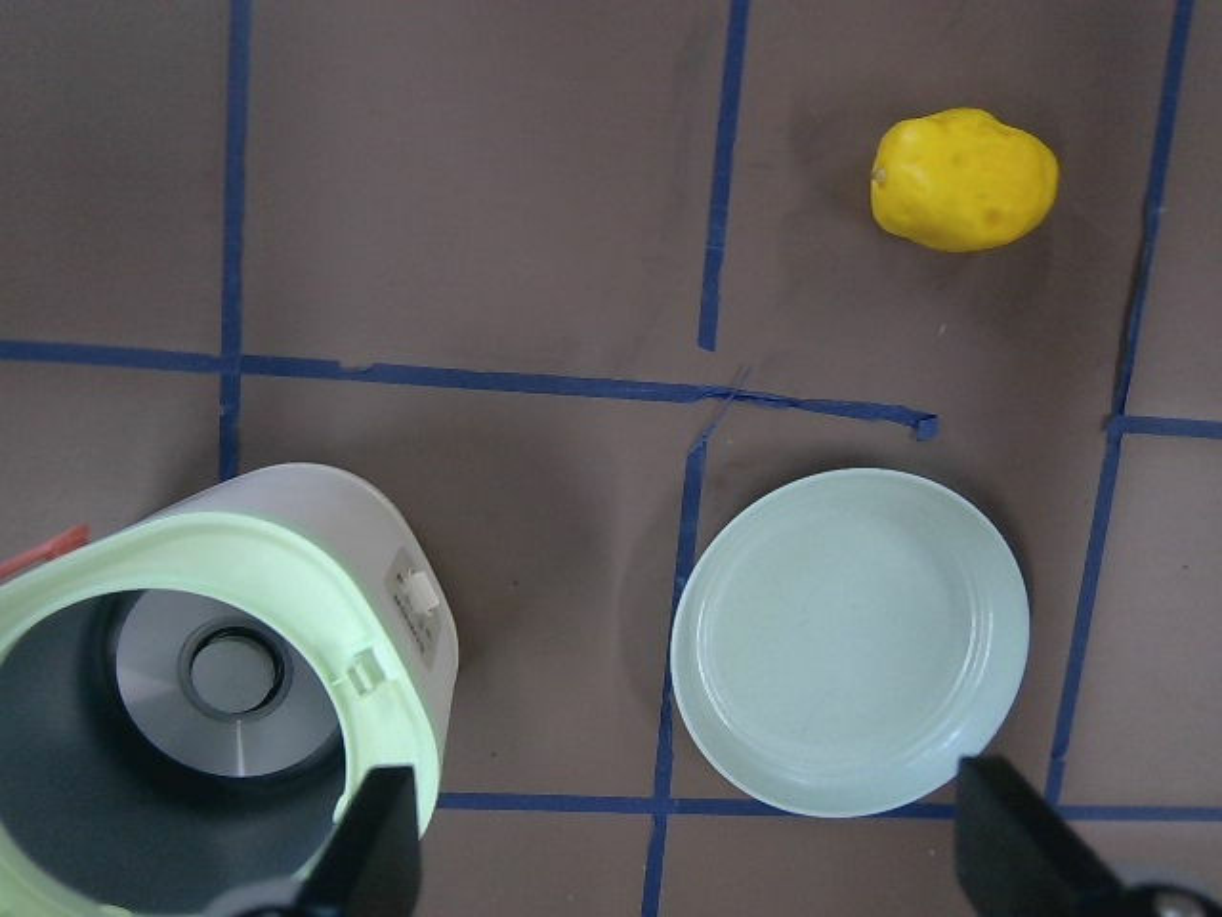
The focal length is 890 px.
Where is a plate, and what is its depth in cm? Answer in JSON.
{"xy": [854, 625], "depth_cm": 49.8}
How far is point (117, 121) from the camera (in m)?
0.431
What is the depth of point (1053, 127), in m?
0.469
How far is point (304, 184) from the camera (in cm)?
44.4
